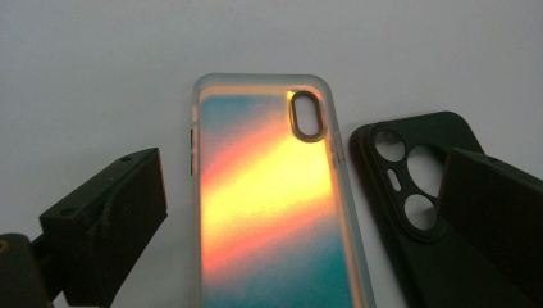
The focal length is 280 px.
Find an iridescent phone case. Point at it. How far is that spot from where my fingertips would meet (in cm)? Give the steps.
Where the fingertips would meet: at (296, 170), depth ≈ 11.2 cm
Iridescent phone case: at (275, 198), depth ≈ 13.5 cm
Forward = object depth − fingertip depth = 13.5 − 11.2 = 2.3 cm
Right of the fingertips ≈ -0.8 cm
Down from the fingertips ≈ 1.5 cm
Straight-line distance = √(forward² + right² + down²) = √(2.3² + (-0.8)² + 1.5²) = 2.9 cm
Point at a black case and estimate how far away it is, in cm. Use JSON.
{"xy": [414, 189], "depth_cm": 13.7}
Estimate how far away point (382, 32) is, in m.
0.196
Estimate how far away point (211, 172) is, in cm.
13.5
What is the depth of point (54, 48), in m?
0.150
